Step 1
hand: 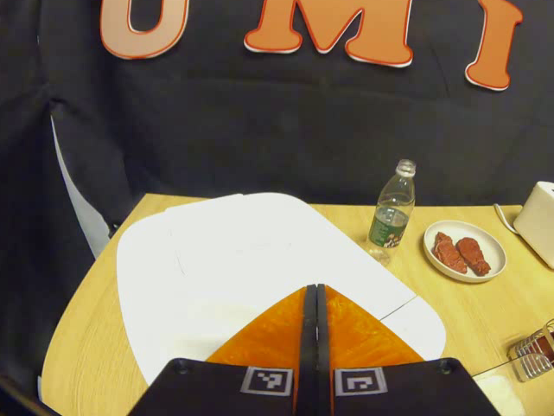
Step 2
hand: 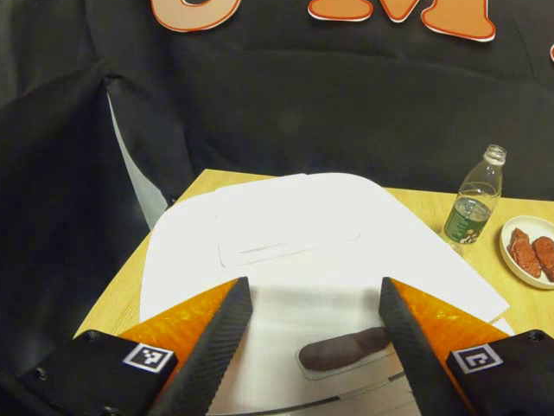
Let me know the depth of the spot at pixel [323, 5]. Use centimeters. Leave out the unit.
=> 35.6
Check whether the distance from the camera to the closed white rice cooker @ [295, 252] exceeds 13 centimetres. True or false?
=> true
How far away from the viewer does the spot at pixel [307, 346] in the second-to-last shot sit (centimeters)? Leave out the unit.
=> 9.2
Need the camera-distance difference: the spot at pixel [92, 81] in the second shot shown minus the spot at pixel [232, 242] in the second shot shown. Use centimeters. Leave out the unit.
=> 37.0
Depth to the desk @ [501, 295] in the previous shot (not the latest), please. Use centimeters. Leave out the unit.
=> 37.2
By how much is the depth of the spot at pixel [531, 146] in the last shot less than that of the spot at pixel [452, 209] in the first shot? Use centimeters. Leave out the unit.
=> 23.1
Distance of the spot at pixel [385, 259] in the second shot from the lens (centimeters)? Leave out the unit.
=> 17.8
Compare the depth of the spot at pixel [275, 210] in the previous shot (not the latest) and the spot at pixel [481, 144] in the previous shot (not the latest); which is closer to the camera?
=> spot at pixel [275, 210] in the previous shot (not the latest)
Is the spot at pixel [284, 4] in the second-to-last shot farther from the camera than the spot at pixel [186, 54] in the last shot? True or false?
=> false
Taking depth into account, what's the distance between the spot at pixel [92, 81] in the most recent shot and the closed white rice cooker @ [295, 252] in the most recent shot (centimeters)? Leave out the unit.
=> 79.7
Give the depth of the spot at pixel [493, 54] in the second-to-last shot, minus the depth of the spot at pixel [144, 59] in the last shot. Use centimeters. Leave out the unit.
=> -19.1
